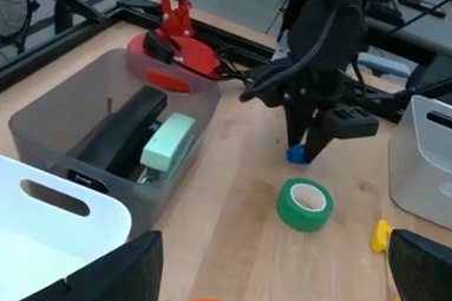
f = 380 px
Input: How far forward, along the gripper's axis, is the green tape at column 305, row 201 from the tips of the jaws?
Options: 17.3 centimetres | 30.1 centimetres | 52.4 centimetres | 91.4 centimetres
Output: 30.1 centimetres
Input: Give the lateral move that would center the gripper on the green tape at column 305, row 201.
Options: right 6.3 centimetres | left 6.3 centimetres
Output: right 6.3 centimetres
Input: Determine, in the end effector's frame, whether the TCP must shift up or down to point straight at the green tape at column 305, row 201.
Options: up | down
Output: down
